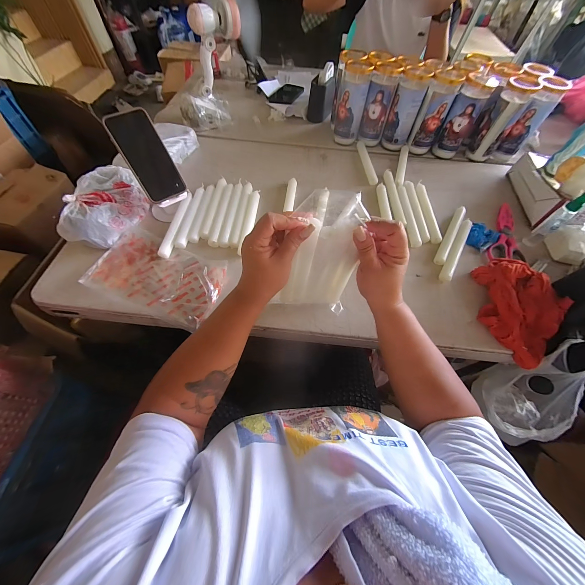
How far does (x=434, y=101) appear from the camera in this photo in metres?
0.67

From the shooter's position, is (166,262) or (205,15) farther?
(205,15)

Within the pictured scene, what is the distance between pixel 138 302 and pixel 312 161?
594mm

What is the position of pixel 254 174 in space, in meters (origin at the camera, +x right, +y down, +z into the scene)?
(-0.104, -0.321, 0.674)

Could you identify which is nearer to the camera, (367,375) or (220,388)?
(220,388)

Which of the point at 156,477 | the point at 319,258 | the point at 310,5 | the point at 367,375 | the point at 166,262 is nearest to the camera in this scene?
the point at 156,477

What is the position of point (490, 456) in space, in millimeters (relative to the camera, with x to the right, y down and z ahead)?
(208, 172, 261)

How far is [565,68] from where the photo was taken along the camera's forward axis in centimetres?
135.0

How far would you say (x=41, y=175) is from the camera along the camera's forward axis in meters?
1.23

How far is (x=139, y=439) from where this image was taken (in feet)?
0.87

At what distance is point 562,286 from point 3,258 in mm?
1615

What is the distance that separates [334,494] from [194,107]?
95.9 centimetres

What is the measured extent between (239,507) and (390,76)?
0.92 meters

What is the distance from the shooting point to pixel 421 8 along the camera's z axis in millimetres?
973

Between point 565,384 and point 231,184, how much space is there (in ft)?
2.69

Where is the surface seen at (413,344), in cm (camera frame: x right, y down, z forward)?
(15.8, 6.8, 32.5)

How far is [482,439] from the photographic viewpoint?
280 millimetres

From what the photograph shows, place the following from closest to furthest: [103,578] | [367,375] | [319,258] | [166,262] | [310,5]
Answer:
[103,578] < [319,258] < [166,262] < [367,375] < [310,5]

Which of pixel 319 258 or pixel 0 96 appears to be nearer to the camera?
pixel 319 258

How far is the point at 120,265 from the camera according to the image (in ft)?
1.65

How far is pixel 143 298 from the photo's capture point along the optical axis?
47.6cm

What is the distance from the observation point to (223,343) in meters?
0.32

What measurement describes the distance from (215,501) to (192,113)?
3.062 feet
